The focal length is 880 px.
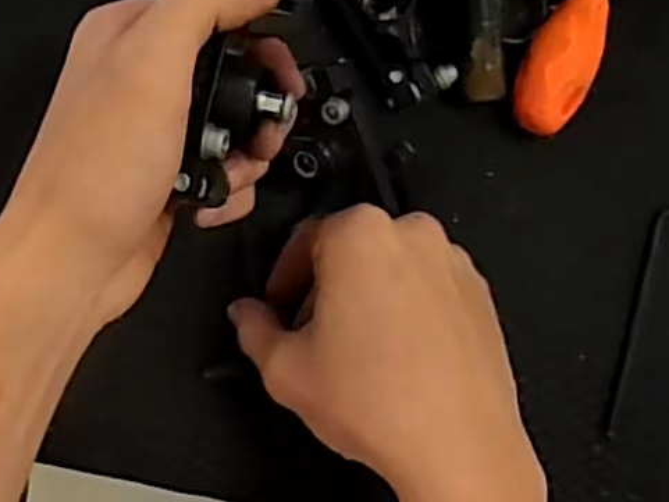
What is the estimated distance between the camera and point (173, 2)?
0.23 metres

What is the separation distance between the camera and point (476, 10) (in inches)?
14.81

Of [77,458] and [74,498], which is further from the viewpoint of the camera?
[74,498]

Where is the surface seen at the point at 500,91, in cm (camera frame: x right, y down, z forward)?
(7.2, -7.1, 38.2)

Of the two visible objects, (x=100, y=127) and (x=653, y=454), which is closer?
(x=100, y=127)

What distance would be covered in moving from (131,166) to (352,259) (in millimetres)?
95

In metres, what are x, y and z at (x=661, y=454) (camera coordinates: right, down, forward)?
(0.149, 0.092, 0.418)

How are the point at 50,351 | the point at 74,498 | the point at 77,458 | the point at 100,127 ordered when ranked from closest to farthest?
the point at 100,127 → the point at 50,351 → the point at 77,458 → the point at 74,498

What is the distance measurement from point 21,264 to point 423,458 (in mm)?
136

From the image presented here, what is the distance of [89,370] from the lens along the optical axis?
0.37m

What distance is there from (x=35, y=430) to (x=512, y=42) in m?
0.26

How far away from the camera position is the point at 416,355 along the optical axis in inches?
11.47

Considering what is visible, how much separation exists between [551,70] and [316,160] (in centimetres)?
11.3

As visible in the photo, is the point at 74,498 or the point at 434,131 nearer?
the point at 434,131

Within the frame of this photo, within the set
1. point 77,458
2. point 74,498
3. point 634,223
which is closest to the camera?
point 77,458

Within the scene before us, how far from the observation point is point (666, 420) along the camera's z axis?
0.42m

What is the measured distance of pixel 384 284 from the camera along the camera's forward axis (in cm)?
30.1

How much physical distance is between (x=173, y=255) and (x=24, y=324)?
0.13 meters

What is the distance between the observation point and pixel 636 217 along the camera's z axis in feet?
1.36

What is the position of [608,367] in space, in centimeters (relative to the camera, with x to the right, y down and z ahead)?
(12.5, 5.2, 41.5)

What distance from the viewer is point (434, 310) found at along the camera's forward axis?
0.30 metres

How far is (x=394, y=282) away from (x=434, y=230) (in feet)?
0.10

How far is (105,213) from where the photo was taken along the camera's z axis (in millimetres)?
242
